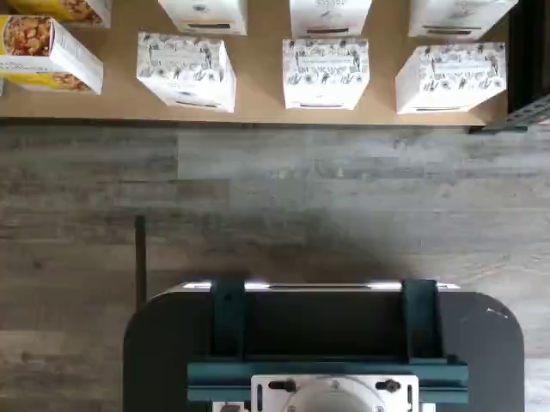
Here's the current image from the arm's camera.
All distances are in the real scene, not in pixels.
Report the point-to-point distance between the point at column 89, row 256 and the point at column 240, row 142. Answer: 36.3 cm
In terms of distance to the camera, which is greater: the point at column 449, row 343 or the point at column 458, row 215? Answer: the point at column 458, row 215
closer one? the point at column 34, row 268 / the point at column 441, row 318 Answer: the point at column 441, row 318
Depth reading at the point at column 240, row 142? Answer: 99.5 cm
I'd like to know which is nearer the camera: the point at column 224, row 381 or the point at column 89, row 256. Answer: the point at column 224, row 381
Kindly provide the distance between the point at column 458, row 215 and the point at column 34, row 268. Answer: 81.5 cm
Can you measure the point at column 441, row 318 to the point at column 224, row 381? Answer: 26.6 cm
